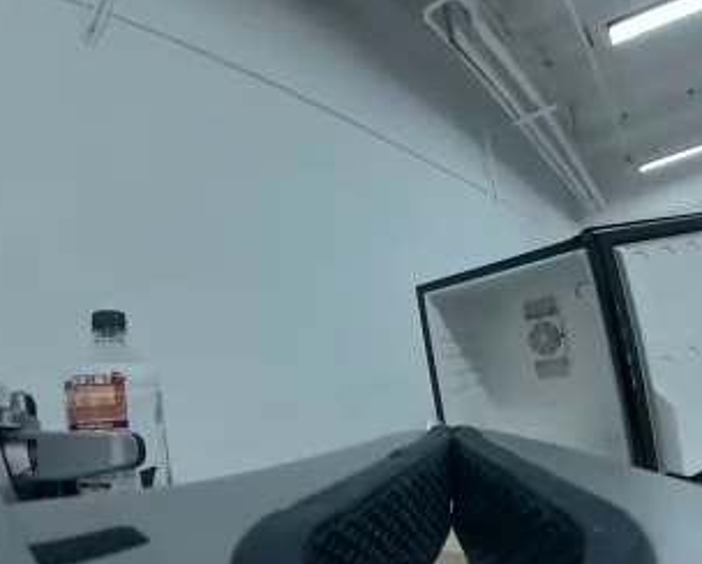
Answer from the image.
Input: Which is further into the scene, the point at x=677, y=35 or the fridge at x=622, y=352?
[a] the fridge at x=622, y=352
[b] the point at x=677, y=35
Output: b
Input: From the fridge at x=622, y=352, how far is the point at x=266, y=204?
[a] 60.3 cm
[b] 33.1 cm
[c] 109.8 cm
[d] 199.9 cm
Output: c
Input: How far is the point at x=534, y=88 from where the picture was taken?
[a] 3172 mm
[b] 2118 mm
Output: b
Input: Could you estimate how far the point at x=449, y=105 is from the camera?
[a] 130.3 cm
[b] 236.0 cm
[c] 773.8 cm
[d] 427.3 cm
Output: b
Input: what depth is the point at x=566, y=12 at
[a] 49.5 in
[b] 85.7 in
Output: b
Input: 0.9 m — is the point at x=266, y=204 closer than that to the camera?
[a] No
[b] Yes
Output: a
